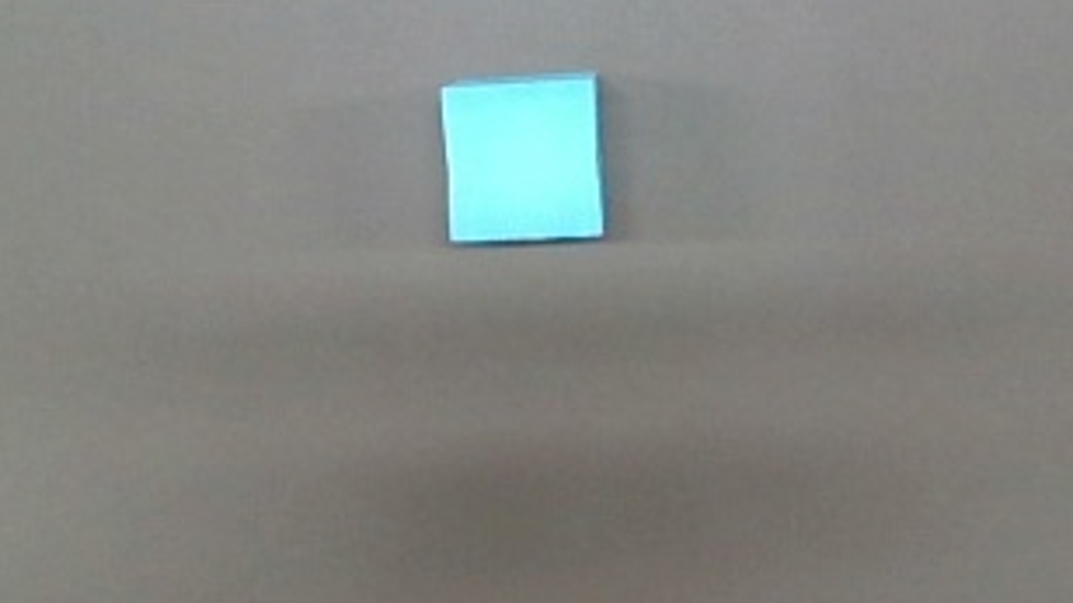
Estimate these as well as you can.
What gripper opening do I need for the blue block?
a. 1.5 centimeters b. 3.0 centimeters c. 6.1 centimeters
c.
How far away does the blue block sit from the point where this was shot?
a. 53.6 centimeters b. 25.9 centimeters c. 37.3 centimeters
a.
